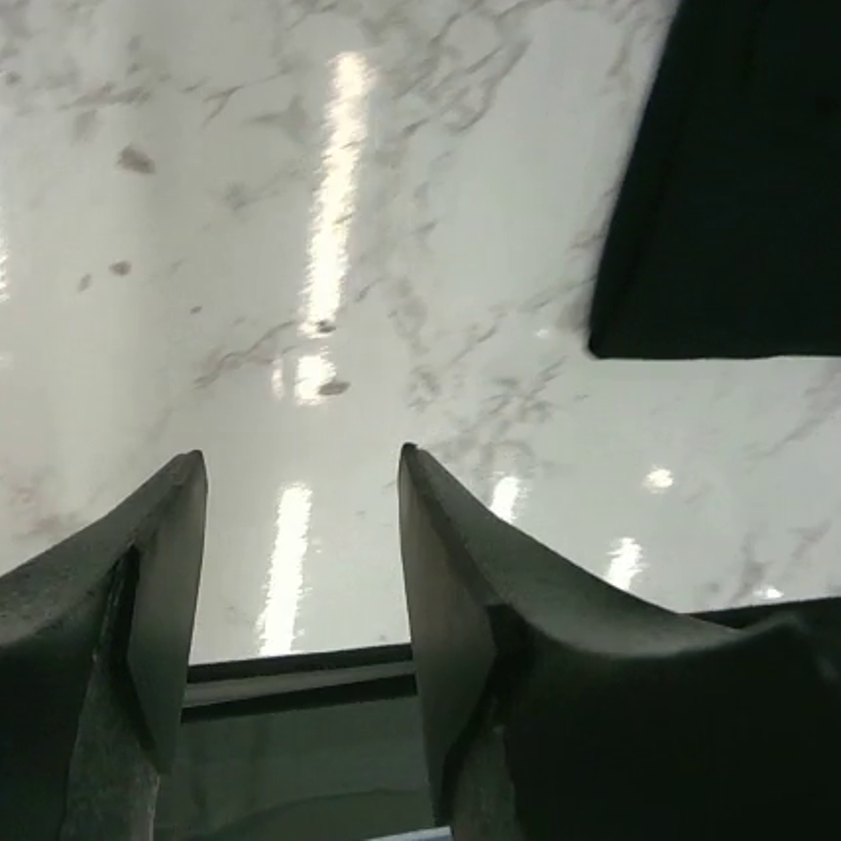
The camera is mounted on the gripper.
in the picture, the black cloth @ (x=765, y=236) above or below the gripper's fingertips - above
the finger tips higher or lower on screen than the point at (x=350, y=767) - higher
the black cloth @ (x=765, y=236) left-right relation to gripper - right
